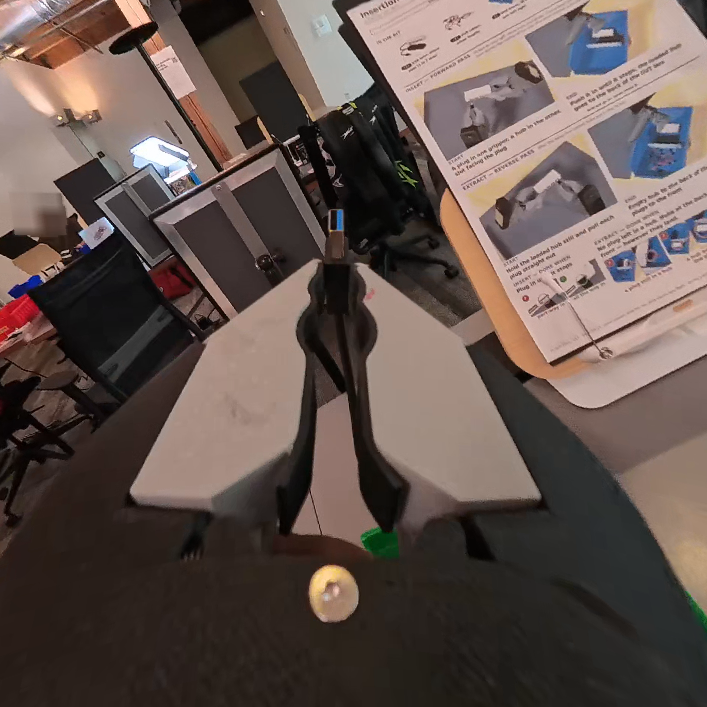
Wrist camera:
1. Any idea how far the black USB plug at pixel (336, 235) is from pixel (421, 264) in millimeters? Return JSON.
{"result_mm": 2375}
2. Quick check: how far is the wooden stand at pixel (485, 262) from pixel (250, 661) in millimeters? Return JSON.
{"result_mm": 421}
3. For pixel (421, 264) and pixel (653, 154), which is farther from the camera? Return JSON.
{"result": "pixel (421, 264)"}
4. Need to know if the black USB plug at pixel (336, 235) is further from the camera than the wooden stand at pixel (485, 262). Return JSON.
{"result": false}
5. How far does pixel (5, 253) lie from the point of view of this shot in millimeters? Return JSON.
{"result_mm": 3314}
